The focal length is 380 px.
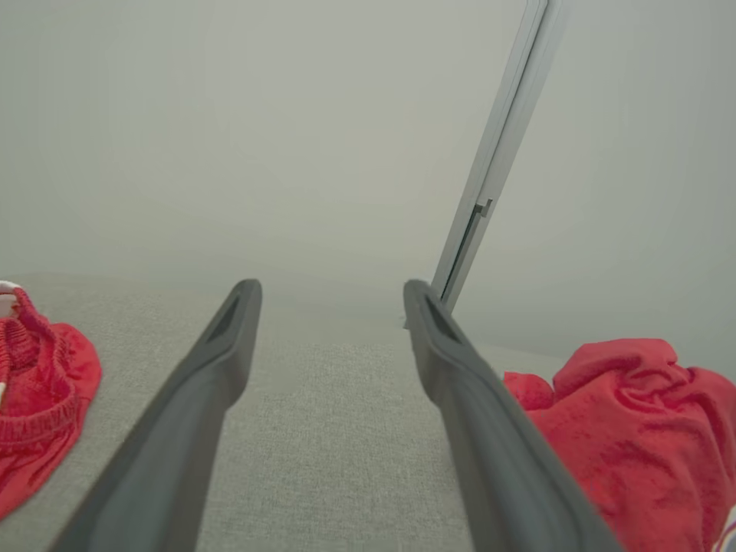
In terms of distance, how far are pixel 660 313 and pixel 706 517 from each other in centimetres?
72.5

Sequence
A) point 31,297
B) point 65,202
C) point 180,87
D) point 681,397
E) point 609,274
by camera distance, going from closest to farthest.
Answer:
point 681,397 < point 31,297 < point 180,87 < point 65,202 < point 609,274

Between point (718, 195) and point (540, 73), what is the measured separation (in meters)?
0.427

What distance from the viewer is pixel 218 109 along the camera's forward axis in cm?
61.2

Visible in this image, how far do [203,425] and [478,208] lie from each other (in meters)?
0.717

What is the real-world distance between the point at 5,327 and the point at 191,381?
286 mm

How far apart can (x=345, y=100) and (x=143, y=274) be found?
518mm

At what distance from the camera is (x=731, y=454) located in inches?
9.13

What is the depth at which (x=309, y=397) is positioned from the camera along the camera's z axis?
1.056ft

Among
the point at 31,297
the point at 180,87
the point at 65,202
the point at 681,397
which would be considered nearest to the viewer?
the point at 681,397

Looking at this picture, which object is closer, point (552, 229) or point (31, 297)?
point (31, 297)

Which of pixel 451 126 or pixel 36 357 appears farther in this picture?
pixel 451 126

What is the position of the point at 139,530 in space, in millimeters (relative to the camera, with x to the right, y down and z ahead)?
(-31, 35, 48)

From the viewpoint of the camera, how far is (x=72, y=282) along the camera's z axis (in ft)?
1.391

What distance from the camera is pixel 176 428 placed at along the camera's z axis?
61 mm

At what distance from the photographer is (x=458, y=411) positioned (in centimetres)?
7.1

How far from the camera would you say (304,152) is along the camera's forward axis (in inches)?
25.55

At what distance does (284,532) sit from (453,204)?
0.596 m

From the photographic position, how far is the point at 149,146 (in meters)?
0.629

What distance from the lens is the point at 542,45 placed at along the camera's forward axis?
0.598 m

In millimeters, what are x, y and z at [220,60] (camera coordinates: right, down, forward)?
(-240, -352, 581)

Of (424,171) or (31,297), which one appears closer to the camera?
(31,297)

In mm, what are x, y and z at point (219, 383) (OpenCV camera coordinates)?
(-29, 21, 72)
